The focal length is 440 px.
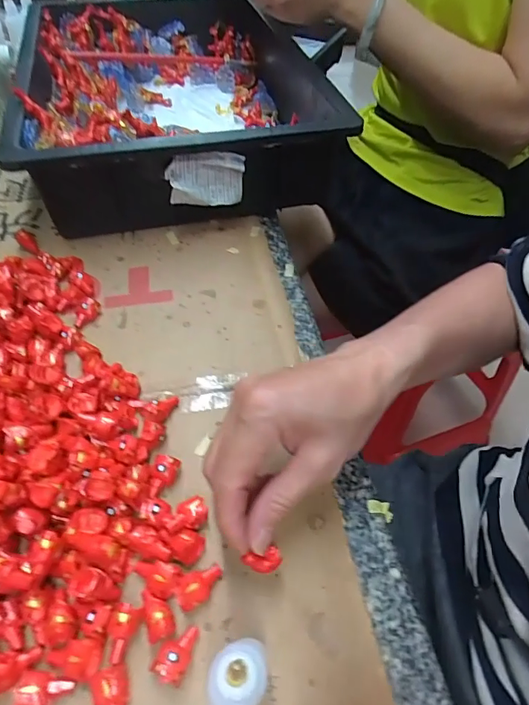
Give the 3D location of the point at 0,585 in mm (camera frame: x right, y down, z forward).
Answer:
(-129, 114, 219)

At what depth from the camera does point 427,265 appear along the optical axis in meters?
0.60

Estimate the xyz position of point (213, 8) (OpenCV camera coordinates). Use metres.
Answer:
(-0.074, -0.505, 0.659)

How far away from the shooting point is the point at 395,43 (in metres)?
0.45

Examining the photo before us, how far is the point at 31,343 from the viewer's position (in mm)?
336

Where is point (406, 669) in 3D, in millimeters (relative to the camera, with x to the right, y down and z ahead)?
(73, 163, 226)

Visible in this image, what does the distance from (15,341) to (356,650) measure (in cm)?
30.6

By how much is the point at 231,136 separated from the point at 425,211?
12.62 inches

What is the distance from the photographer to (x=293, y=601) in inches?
9.52

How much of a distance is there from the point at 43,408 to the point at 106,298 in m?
0.14

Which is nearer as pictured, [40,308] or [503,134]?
[40,308]

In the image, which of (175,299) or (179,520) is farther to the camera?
(175,299)

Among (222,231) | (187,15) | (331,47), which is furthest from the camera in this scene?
(331,47)

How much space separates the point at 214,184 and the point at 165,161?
48 mm

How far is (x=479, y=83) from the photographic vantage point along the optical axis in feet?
1.48

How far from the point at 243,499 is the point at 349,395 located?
0.242ft

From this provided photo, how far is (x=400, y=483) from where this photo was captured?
1.386 ft

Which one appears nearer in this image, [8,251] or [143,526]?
[143,526]

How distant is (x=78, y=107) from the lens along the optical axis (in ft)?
1.51

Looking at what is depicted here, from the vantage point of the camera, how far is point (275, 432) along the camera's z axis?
212 mm

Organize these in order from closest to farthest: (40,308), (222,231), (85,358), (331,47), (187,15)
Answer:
1. (85,358)
2. (40,308)
3. (222,231)
4. (187,15)
5. (331,47)

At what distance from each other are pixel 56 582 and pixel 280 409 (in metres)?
0.16

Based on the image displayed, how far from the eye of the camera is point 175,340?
359 millimetres
